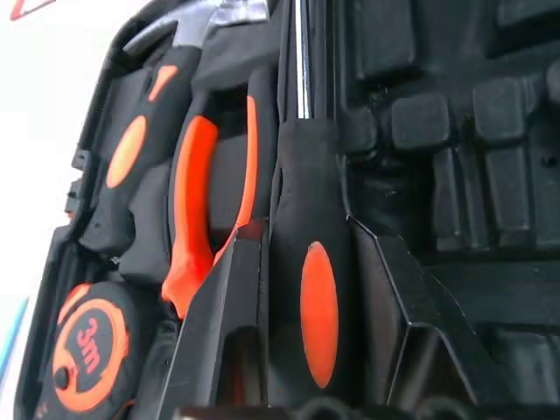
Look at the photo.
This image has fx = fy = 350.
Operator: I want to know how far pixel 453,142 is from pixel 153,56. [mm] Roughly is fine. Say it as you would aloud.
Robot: one hundred sixty-six millimetres
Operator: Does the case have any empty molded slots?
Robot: Yes, on the right side
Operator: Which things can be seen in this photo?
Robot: Hammer, pliers, screwdriver, tape measure, tool case, gripper fingers
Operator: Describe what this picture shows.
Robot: A black gripper is around the black and orange handle of a tool in a molded black case that also holds other hand tools.
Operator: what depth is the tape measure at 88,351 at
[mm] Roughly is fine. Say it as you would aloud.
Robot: one hundred thirty-six millimetres
